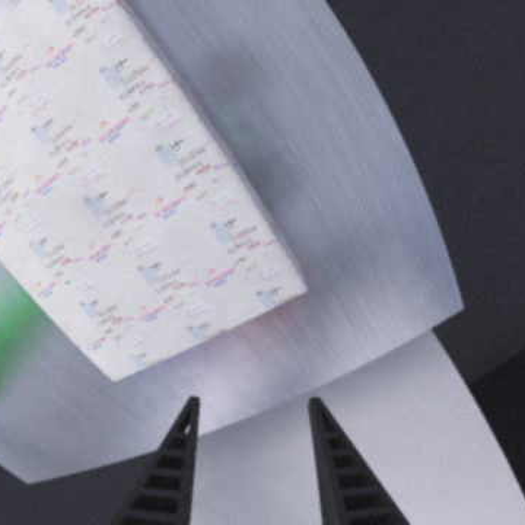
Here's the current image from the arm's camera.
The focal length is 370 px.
Lining my fingers up with the book takes a sideways move of 78 mm to the left.
Pixel (439, 232) lies roughly 181 mm from the fingertips.
Measured in the wrist cam image, the book's vertical distance from the end effector's aim line is 69 mm up.
The TCP reaches pixel (50, 40) after a tool-frame translation of 104 mm to the left, 150 mm up and 79 mm forward.
Measured from the fingertips, pixel (142, 334) is 110 mm away.
